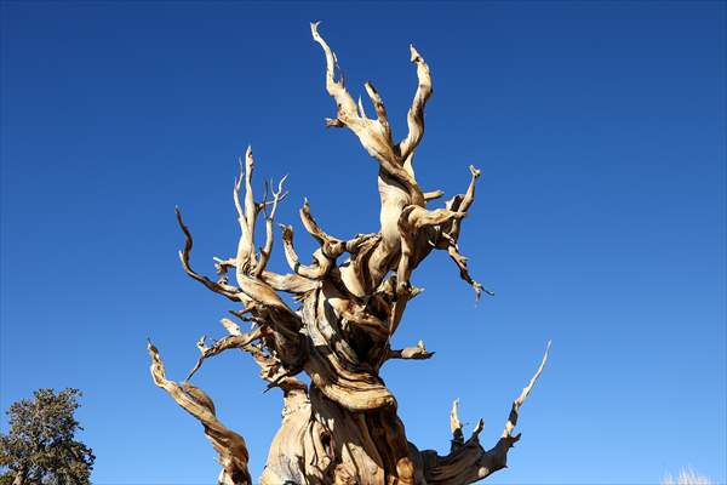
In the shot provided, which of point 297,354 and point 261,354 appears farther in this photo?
point 261,354

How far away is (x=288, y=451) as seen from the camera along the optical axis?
8828 millimetres

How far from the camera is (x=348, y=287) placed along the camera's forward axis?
8.47m

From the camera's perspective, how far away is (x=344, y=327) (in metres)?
8.36

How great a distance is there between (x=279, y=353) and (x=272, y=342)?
0.17 metres

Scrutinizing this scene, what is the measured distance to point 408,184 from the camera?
821cm

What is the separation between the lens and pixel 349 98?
8.54 meters

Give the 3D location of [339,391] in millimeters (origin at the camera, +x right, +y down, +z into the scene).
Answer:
(-230, 1442, 8266)

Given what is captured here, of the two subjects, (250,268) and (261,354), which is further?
(261,354)

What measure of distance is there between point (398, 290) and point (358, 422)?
1439mm

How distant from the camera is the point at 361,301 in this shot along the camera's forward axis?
8.46 m

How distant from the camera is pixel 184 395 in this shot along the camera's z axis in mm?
8992

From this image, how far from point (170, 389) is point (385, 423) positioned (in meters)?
2.32

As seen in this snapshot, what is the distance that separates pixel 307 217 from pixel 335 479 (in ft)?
8.58

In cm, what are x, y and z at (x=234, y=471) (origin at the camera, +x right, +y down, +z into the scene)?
(-139, 247, 920)

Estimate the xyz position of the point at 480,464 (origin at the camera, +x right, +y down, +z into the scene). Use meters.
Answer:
(1.27, 2.42, 9.24)

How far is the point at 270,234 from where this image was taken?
27.3ft

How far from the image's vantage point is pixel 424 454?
9148 millimetres

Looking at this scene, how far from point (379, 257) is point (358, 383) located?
4.11 feet

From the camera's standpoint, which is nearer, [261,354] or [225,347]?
[225,347]

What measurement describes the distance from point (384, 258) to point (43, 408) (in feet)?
54.4
